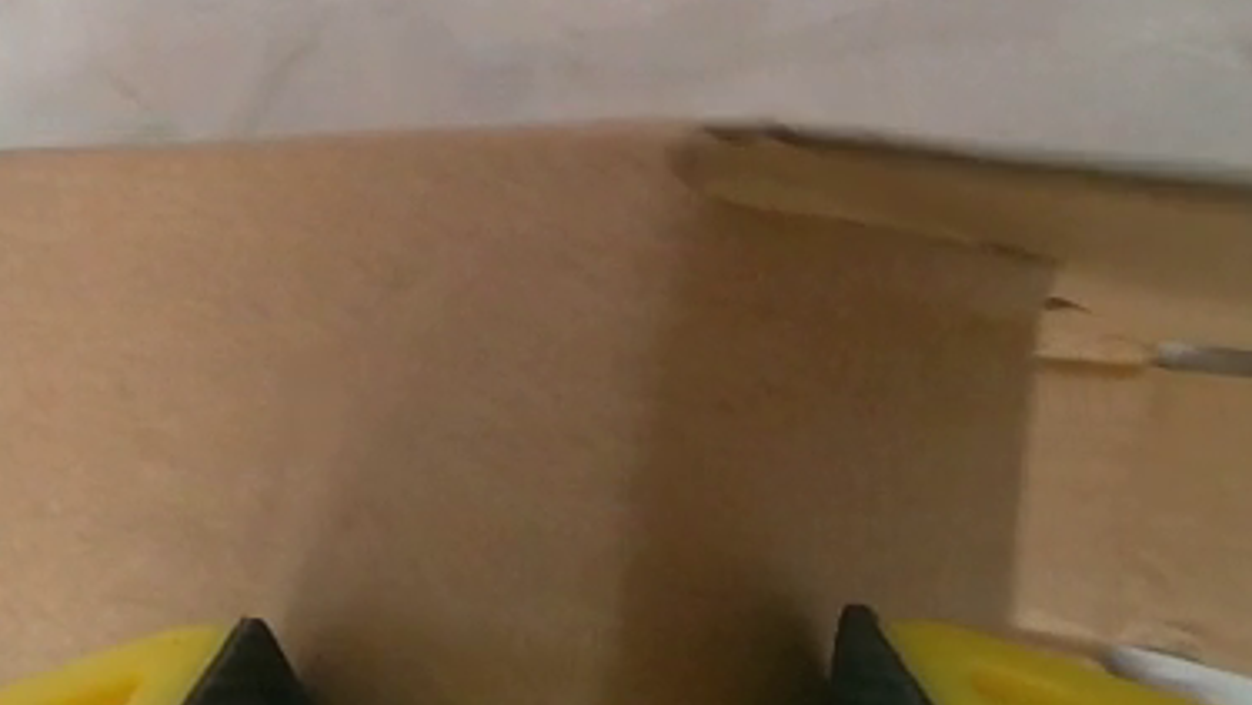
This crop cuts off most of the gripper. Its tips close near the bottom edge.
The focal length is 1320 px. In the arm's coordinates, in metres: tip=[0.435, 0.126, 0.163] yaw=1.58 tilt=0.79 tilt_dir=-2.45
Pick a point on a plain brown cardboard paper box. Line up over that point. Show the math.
Plain brown cardboard paper box: at (549, 432)
Where the gripper would land: (549, 689)
Gap right in the image ≈ 0.002 m
Gap up in the image ≈ 0.018 m
Image right, in the arm's axes = (cos(yaw), sin(yaw)) = (cos(1.58), sin(1.58)) = (-0.009, 1.000)
Image up, in the arm's axes = (-sin(yaw), cos(yaw)) = (-1.000, -0.009)
Move = gap right * image right + gap up * image up = 0.002 * (-0.009, 1.000) + 0.018 * (-1.000, -0.009) = (-0.018, 0.002) m
New position = tip + move = (0.435, 0.126) + (-0.018, 0.002) = (0.417, 0.128) m
Distance to move = sqrt((-0.018)^2 + 0.002^2) = 0.018 m
Lined up to begin with (within 0.02 m)? 0.018 < 0.02, so yes
